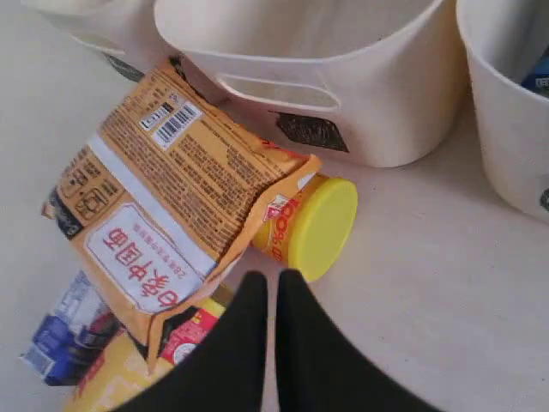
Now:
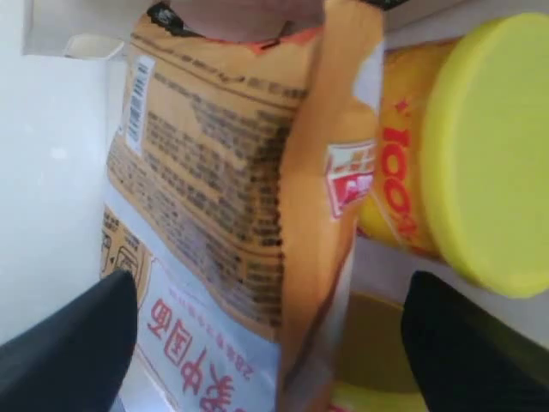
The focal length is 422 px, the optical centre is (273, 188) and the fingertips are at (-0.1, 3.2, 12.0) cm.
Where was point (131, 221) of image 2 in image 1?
[124, 178]
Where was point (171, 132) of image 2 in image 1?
[201, 152]
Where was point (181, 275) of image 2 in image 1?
[160, 219]
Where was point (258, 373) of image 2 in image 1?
[190, 276]
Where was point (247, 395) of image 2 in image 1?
[177, 285]
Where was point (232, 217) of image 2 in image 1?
[227, 203]
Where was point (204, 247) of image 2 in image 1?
[198, 210]
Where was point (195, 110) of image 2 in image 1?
[228, 152]
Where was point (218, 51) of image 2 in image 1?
[245, 133]
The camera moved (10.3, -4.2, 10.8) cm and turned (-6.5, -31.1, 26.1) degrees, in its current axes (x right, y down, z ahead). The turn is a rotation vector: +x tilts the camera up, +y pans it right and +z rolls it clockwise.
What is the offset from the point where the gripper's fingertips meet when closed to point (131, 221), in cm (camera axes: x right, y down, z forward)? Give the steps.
Same point in image 1: (124, 178)
Lens distortion: small
With the camera's turn undone = (124, 178) rotated by (6.5, 31.1, -26.1) degrees = (352, 145)
Shift in x = 352 - 131 = 221 px
Pixels from centre = 352 - 273 = 79 px
Depth = (focal length * move right - pixels from centre * move ahead) / shift = (422 * 10.3 - 79 * 10.8) / 221 = (4346.6 - 853.2) / 221 = 3493.4 / 221 = 15.8 cm
Right of the camera = (x - centre x) * depth / focal length = (131 - 273) * 15.8 / 422 = -5.3 cm
Down from the camera = (y - centre y) * depth / focal length = (221 - 188) * 15.8 / 422 = 1.2 cm
Offset = (right, down, depth) - fingertips = (-5.3, 1.2, 15.8) - (-0.1, 3.2, 12.0) = (-5.2, -2.0, 3.8) cm
Is that point where the fingertips would close? no
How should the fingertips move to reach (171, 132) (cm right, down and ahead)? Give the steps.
Same point in image 1: (201, 152)
Lens distortion: small
With the camera's turn undone = (201, 152) rotated by (6.5, 31.1, -26.1) degrees = (409, 84)
Shift in x = 409 - 171 = 238 px
Pixels from centre = 409 - 273 = 136 px
Depth = (focal length * move right - pixels from centre * move ahead) / shift = (422 * 10.3 - 136 * 10.8) / 238 = (4346.6 - 1468.8) / 238 = 2877.8 / 238 = 12.1 cm
Right of the camera = (x - centre x) * depth / focal length = (171 - 273) * 12.1 / 422 = -2.9 cm
Down from the camera = (y - centre y) * depth / focal length = (132 - 188) * 12.1 / 422 = -1.6 cm
Offset = (right, down, depth) - fingertips = (-2.9, -1.6, 12.1) - (-0.1, 3.2, 12.0) = (-2.8, -4.8, 0.1) cm
Is that point where the fingertips would close? no
